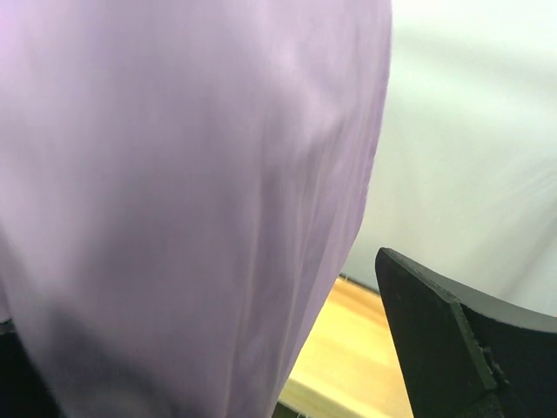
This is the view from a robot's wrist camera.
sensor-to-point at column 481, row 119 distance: 51.3 centimeters
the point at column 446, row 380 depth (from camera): 8.8 centimeters
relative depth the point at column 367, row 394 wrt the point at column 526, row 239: -7.8 centimeters
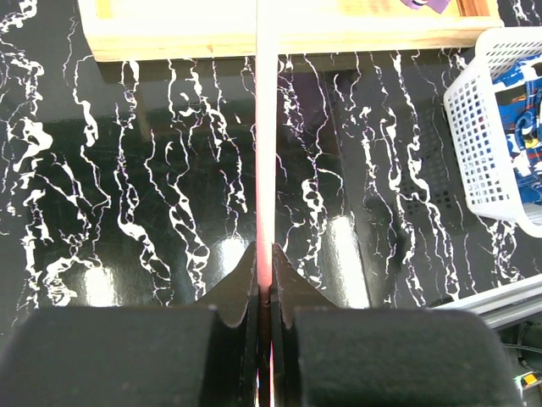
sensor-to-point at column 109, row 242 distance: 35.4 centimeters
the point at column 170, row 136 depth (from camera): 38.6 centimeters
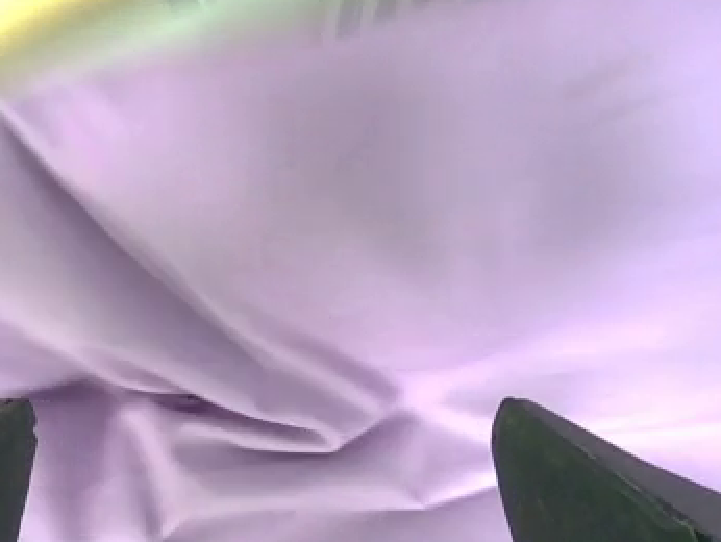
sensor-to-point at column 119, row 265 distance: 16.6 centimeters
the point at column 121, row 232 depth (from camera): 16.2 centimeters
